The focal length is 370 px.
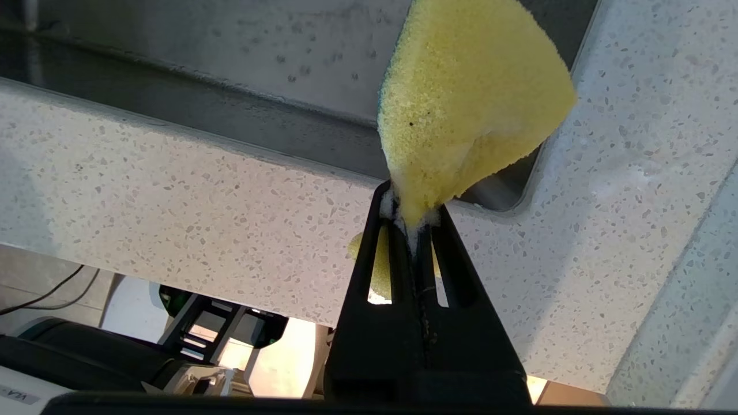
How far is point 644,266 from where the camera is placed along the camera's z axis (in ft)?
0.753

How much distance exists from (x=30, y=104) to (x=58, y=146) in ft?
0.088

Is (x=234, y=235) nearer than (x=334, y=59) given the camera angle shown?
Yes

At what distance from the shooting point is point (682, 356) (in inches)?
8.28

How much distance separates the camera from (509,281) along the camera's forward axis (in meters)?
0.236

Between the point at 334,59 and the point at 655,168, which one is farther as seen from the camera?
the point at 334,59

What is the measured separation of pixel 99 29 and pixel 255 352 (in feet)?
3.180

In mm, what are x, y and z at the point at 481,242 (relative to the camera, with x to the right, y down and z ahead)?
(69, 22, 229)

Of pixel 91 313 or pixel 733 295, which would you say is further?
pixel 91 313

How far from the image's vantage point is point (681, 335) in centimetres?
21.4

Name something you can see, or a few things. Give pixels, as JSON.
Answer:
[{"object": "yellow sponge", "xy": [467, 109]}]

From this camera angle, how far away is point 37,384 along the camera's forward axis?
0.302m

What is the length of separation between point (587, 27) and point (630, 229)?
0.398 ft

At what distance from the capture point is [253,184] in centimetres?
22.5

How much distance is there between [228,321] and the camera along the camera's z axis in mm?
914

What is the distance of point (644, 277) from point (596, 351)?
0.195ft

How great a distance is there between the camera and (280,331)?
1.107 metres

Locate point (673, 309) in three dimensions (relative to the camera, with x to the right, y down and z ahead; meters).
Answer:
(0.187, 0.063, 0.223)
